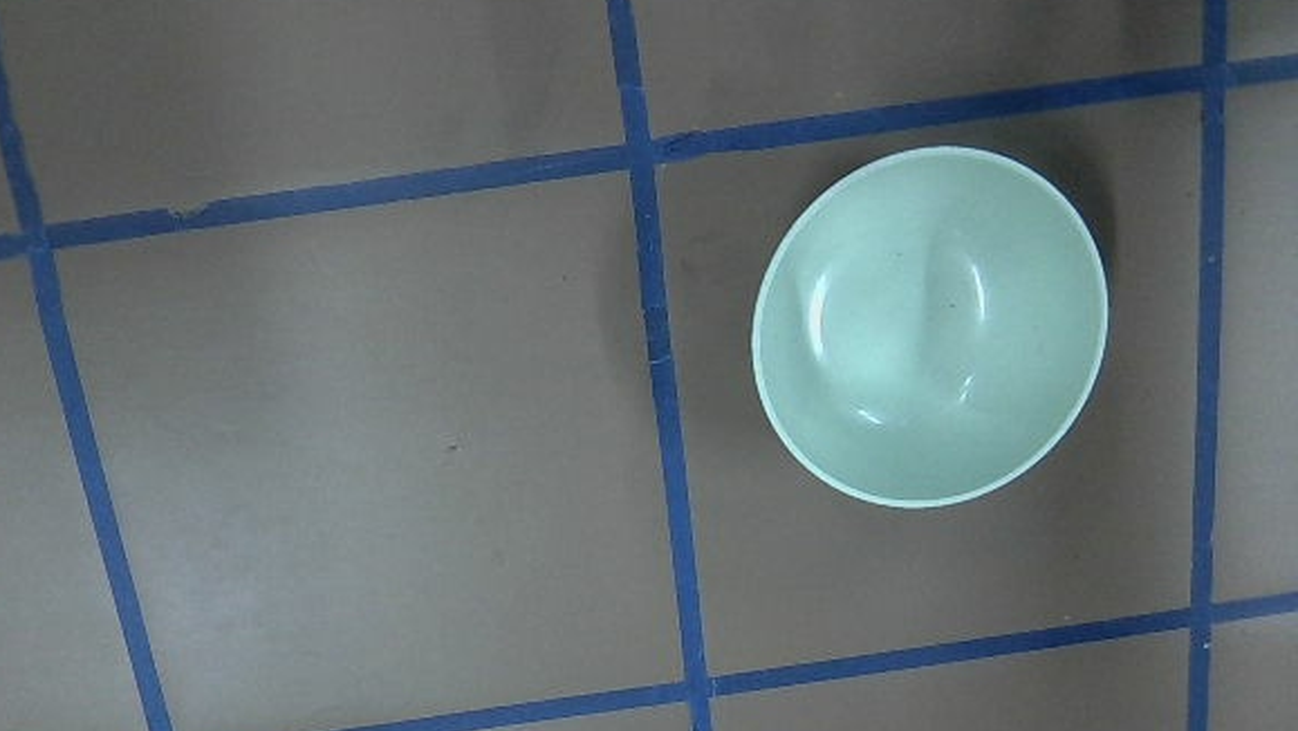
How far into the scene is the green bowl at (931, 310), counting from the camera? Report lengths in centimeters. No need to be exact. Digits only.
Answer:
44
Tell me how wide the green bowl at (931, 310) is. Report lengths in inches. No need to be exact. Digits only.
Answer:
5
